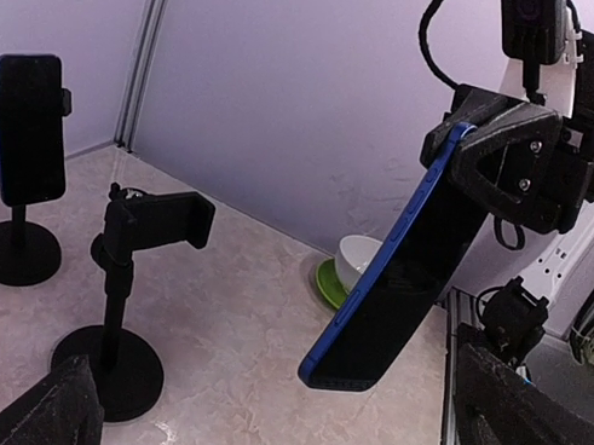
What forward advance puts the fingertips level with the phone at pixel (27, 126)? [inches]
10.9 inches
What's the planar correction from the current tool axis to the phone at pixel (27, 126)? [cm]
23.0 centimeters left; 3.3 centimeters down
